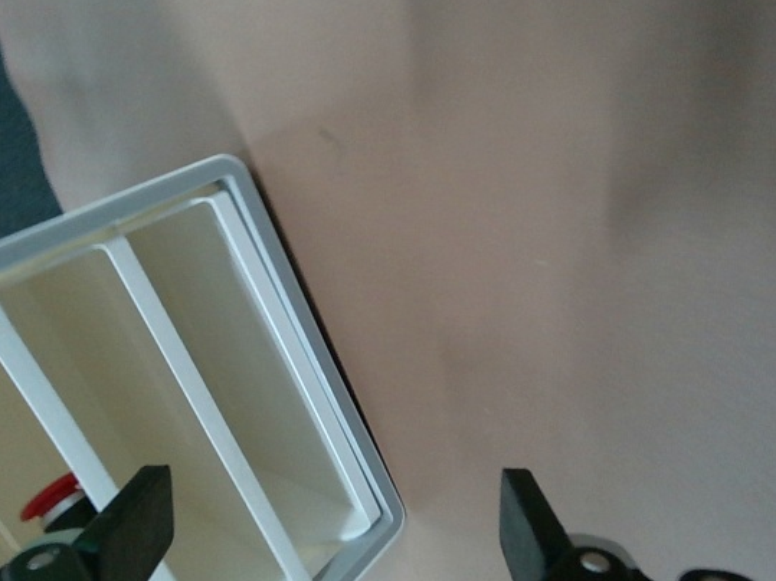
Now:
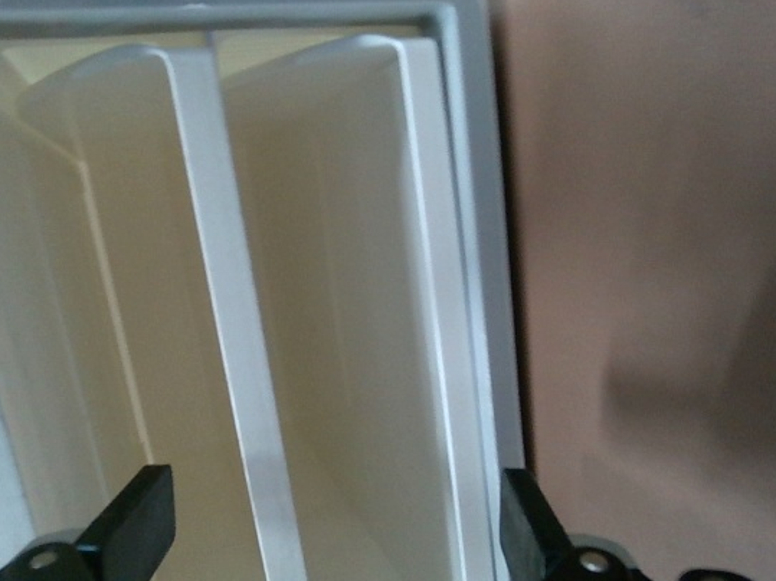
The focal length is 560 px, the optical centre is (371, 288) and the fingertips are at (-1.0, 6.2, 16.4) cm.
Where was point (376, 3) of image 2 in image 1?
[190, 187]
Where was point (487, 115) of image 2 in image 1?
[264, 219]
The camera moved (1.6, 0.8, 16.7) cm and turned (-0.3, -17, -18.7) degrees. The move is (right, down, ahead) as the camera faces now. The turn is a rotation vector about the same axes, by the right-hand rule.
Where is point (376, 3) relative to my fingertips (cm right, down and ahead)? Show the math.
Same point in image 1: (190, 187)
Lens distortion: small
With the camera's turn undone = (190, 187) rotated by (0.3, 17, 18.7) degrees = (399, 164)
Disparity in y = 164 - 3 = 161 px
Pixels from centre = 164 - 288 = -124 px
Depth = (focal length * move down - pixels from centre * move ahead) / disparity = (560 * 0.8 - (-124) * 16.7) / 161 = (448 - (-2070.8)) / 161 = 2518.8 / 161 = 15.6 cm
Right of the camera = (x - centre x) * depth / focal length = (376 - 371) * 15.6 / 560 = 0.1 cm
Down from the camera = (y - centre y) * depth / focal length = (3 - 288) * 15.6 / 560 = -7.9 cm
From the fingertips = (right, down, depth) - fingertips = (0.1, -7.9, 15.6) - (-1.0, 6.2, 16.4) = (1.1, -14.1, -0.8) cm
Would the fingertips close on that exact spot? no
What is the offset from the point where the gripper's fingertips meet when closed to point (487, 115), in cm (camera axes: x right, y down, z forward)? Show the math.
Same point in image 1: (264, 219)
Lens distortion: small
With the camera's turn undone = (264, 219) rotated by (0.3, 17, 18.7) degrees = (457, 213)
Disparity in y = 213 - 115 = 98 px
Pixels from centre = 213 - 288 = -75 px
Depth = (focal length * move down - pixels from centre * move ahead) / disparity = (560 * 0.8 - (-75) * 16.7) / 98 = (448 - (-1252.5)) / 98 = 1700.5 / 98 = 17.4 cm
Right of the camera = (x - centre x) * depth / focal length = (487 - 371) * 17.4 / 560 = 3.6 cm
Down from the camera = (y - centre y) * depth / focal length = (115 - 288) * 17.4 / 560 = -5.4 cm
From the fingertips = (right, down, depth) - fingertips = (3.6, -5.4, 17.4) - (-1.0, 6.2, 16.4) = (4.6, -11.6, 1.0) cm
Would the fingertips close on that exact spot? no
